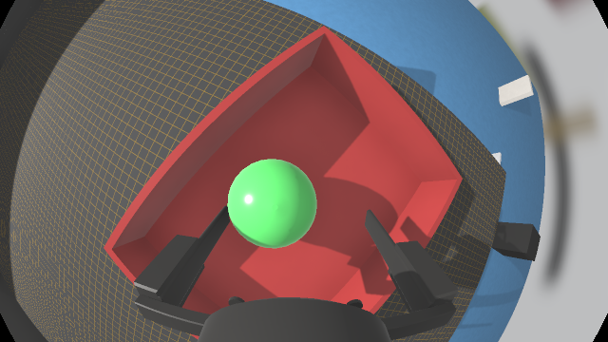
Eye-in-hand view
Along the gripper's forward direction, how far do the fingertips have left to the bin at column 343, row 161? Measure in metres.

0.06

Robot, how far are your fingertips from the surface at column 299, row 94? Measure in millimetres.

122

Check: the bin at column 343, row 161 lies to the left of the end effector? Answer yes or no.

No.

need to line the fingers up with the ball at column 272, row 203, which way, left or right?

left

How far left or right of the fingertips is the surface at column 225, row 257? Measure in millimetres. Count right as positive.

-68

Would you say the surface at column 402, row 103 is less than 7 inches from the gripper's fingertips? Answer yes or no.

Yes.

